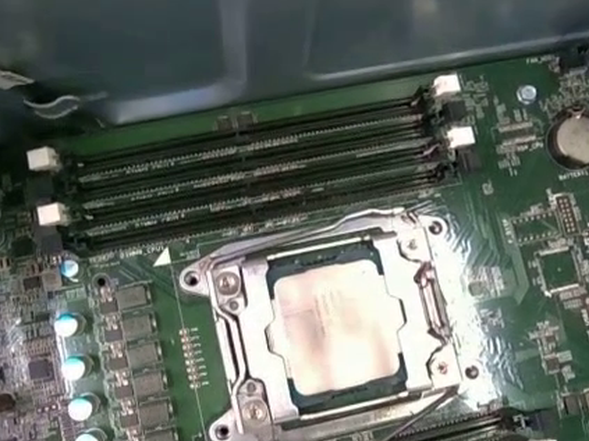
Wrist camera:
In this image, the depth of the single cpu @ column 336, row 329 is roughly 7.6 inches.
From the viewpoint of this photo, the spot at pixel column 126, row 181 is 8.0 inches away.
Looking through the camera, the spot at pixel column 41, row 207 is about 7.3 inches away.
The camera sees the spot at pixel column 39, row 253 at a depth of 7.9 inches.
